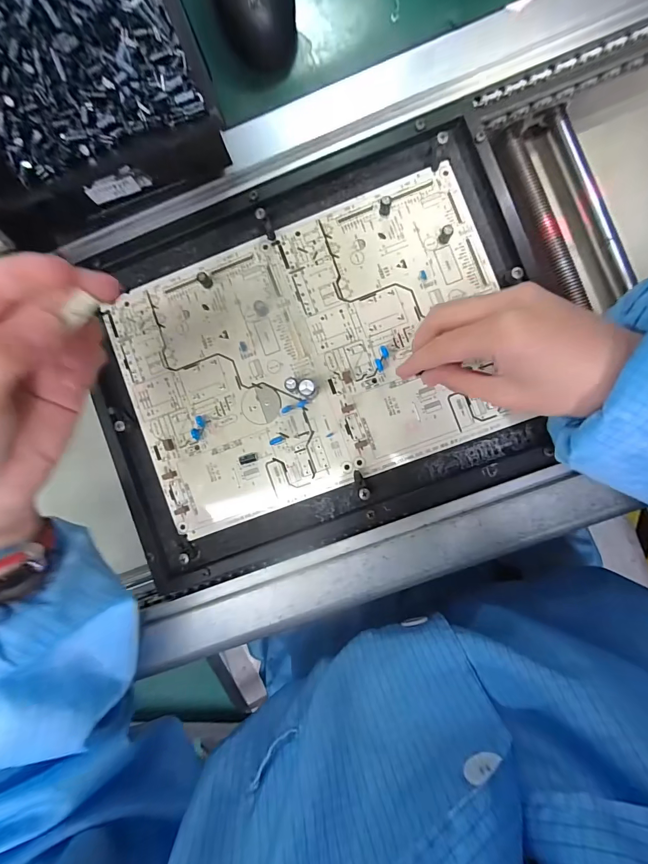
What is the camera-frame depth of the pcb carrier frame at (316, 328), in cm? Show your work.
Opposite edges: (102, 424), (528, 276)
Real size across the view ~ 33.5 cm
Apparent size = sqrt((528 - 102)**2 + (424 - 276)**2) = 451 px
Focal length ~ 370 px
Depth = focal length * real size / apparent size = 370 * 33.5 / 451 = 27.5 cm
